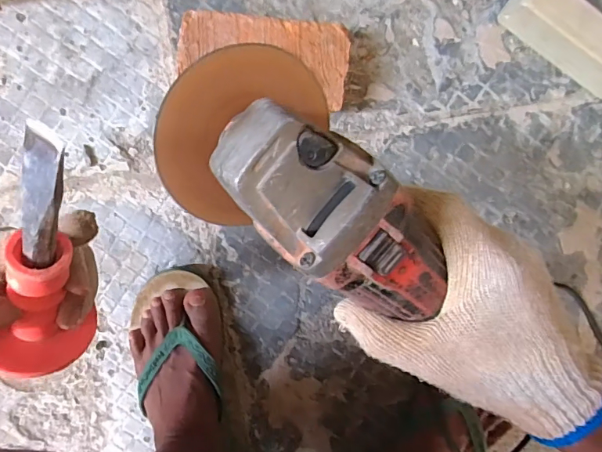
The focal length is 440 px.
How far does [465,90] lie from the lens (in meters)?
0.513

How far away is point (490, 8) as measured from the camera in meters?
0.504

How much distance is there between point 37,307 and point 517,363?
0.923 ft

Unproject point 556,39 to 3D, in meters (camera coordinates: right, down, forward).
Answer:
(0.262, -0.192, 0.466)

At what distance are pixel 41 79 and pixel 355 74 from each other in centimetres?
35.9

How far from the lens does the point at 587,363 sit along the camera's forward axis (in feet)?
0.852

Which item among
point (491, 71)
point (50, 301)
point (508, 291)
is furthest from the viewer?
point (491, 71)

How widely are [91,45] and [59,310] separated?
1.106 ft

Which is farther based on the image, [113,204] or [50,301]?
[113,204]

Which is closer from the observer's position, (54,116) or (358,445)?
(54,116)

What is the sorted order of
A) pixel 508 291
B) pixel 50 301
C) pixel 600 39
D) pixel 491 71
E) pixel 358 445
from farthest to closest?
pixel 358 445 > pixel 491 71 > pixel 600 39 > pixel 50 301 > pixel 508 291

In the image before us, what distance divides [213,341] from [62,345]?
240mm

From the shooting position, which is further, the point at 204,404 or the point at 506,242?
the point at 204,404

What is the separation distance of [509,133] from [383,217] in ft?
1.312

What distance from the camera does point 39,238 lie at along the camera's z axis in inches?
8.68

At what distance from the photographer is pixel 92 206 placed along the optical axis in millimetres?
510

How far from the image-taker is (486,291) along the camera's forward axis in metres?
0.240

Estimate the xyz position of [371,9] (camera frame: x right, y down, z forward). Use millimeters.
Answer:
(78, -243, 495)

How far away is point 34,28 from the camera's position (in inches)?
18.98

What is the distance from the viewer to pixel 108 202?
509 mm

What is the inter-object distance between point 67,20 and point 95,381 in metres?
0.434

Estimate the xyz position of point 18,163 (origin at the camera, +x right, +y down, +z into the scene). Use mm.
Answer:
(-335, -74, 503)

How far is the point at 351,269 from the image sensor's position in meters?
0.207
